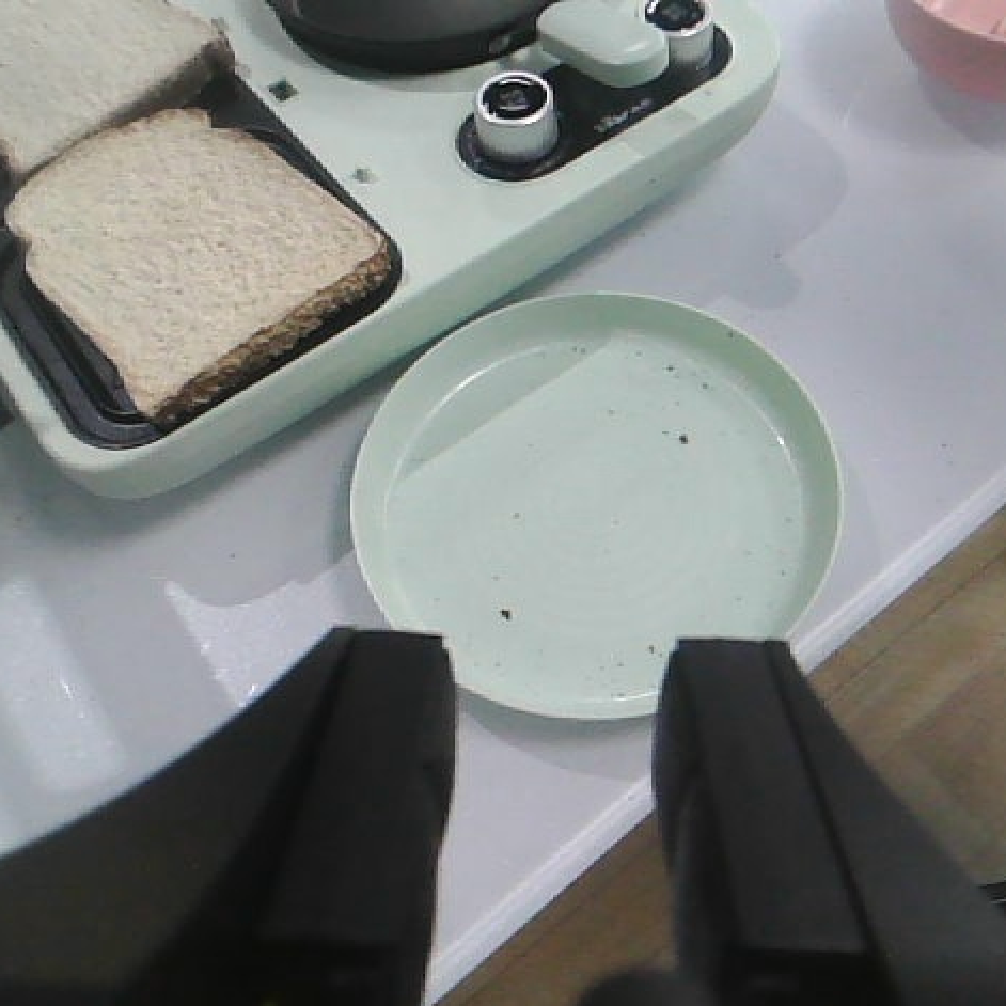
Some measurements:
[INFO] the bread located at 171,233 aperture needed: 10.2 centimeters.
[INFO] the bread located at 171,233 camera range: 40.0 centimeters.
